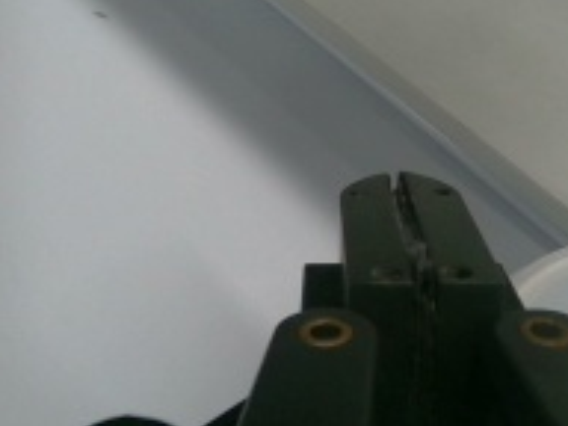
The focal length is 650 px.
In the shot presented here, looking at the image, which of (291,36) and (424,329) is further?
(291,36)

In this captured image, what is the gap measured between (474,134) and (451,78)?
2.0cm

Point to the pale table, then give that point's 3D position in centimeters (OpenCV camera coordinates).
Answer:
(81, 176), at (-5.6, -1.0, 18.4)

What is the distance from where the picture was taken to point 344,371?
0.213ft

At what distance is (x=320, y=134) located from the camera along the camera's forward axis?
19.2 centimetres

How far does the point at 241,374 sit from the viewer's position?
0.524 ft

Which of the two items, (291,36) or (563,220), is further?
(291,36)

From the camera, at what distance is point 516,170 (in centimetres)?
17.0

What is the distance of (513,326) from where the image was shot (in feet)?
0.23

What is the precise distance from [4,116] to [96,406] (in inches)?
3.55

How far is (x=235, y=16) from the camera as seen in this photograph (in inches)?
8.35

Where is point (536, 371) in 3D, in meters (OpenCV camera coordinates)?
(0.025, 0.016, 0.063)

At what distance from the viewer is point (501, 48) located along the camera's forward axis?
18.8 centimetres

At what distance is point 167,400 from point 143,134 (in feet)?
0.25

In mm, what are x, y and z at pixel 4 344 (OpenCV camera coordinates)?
(-67, 32, 163)

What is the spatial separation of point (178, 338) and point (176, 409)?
0.02 metres

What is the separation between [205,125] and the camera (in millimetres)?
193

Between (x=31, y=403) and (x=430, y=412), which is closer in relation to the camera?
(x=430, y=412)
